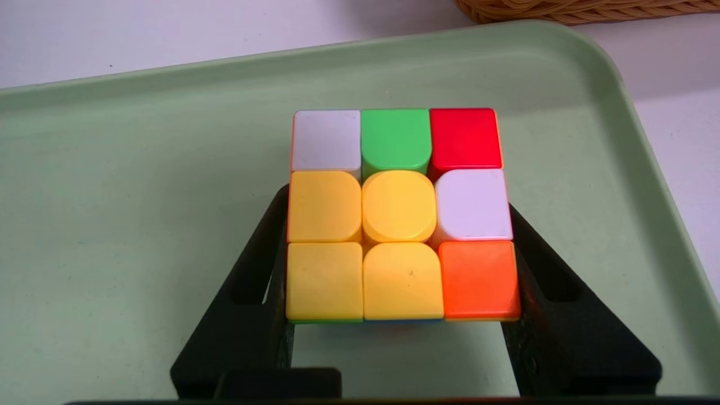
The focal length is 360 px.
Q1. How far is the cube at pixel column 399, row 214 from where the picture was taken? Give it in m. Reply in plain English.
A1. The cube at pixel column 399, row 214 appears at a camera distance of 0.097 m.

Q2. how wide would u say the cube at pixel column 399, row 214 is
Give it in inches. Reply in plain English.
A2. For the cube at pixel column 399, row 214, the width is 0.8 in.

